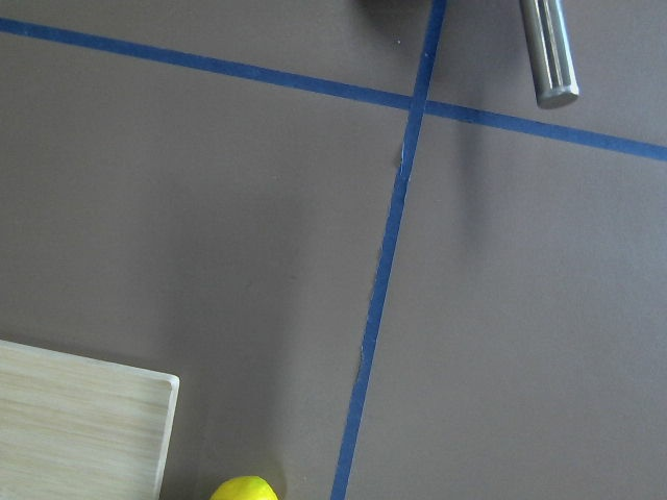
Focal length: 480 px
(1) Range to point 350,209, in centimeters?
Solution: Roughly 34.9 centimeters.
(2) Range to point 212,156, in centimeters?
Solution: Roughly 35.0 centimeters.
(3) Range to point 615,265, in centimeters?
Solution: Roughly 34.9 centimeters.
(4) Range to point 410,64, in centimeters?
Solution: Roughly 34.9 centimeters.
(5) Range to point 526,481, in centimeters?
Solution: Roughly 35.0 centimeters.
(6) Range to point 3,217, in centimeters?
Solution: Roughly 35.2 centimeters.
